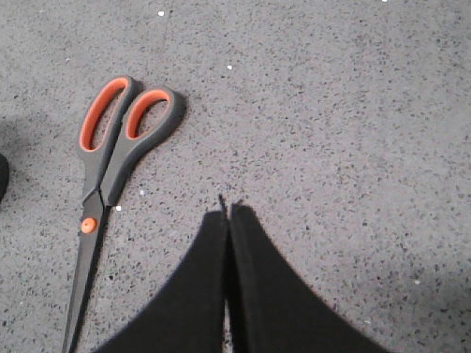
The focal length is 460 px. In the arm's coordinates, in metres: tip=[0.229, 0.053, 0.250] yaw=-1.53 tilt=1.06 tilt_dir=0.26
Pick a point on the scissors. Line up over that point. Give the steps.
Scissors: at (110, 161)
Going straight down, the gripper lands at: (339, 349)
Gap right in the picture ≈ -0.133 m
Gap up in the picture ≈ 0.126 m
Picture right, in the arm's axes = (cos(yaw), sin(yaw)) = (cos(-1.53), sin(-1.53)) = (0.041, -0.999)
Picture up, in the arm's axes = (-sin(yaw), cos(yaw)) = (0.999, 0.041)
Move = gap right * picture right + gap up * picture up = -0.133 * (0.041, -0.999) + 0.126 * (0.999, 0.041) = (0.120, 0.138) m
New position = tip + move = (0.229, 0.053) + (0.120, 0.138) = (0.349, 0.191) m
Length of the move = sqrt(0.120^2 + 0.138^2) = 0.183 m
Lined up already (within 0.02 m)? 0.183 >= 0.02, so no
